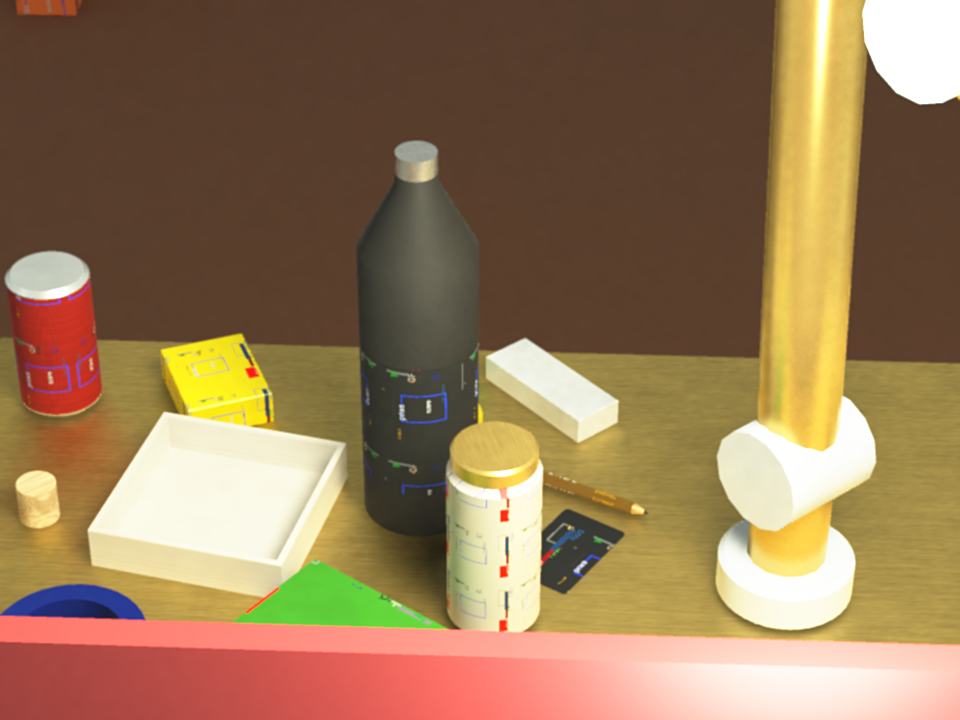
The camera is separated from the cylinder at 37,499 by 1.77 metres.
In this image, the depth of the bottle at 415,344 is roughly 1.67 metres.
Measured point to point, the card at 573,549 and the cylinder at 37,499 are 0.41 metres apart.
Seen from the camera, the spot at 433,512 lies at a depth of 1.76 metres.
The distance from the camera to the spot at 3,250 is 3.83 metres.
